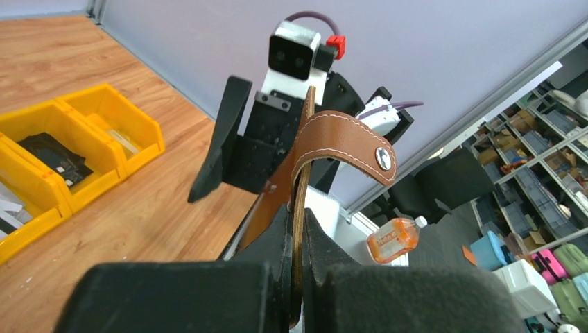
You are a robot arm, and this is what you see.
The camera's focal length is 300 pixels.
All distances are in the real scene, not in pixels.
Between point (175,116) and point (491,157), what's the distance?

Roughly 614.5 centimetres.

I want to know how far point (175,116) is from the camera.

The depth is 81.6 centimetres.

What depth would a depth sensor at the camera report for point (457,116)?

Estimated at 80.7 centimetres.

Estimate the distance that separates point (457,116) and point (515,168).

Best guess: 511.5 centimetres.

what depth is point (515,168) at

It's about 485.9 centimetres away.

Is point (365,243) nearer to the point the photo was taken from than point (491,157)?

Yes.

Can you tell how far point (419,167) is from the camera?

Roughly 288.8 centimetres.

